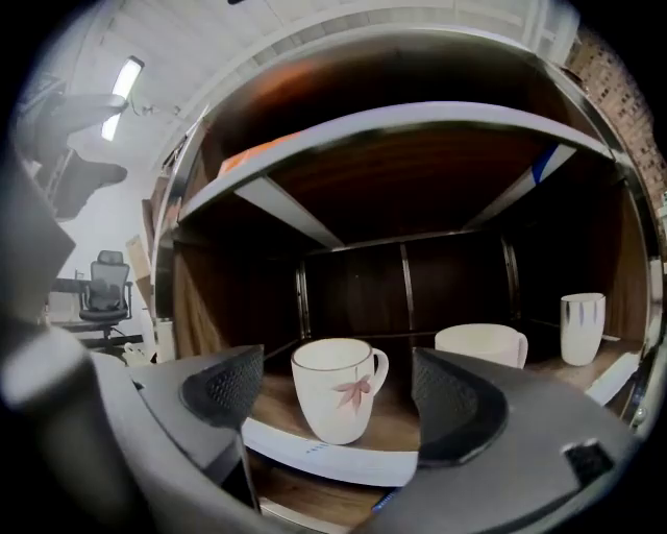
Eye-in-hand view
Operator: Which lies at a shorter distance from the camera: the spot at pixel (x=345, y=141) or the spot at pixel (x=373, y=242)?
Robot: spot at pixel (x=345, y=141)
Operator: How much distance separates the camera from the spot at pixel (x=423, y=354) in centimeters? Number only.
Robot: 7.0
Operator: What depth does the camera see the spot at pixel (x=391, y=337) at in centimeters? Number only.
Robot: 45.2
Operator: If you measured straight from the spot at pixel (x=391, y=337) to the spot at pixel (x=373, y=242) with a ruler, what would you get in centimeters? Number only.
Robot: 30.5
